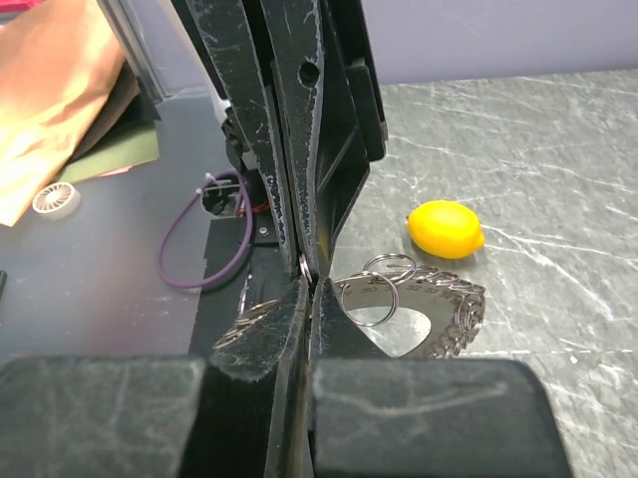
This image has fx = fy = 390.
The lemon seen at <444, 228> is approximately 82 millimetres in width.
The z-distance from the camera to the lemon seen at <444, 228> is 446 millimetres.
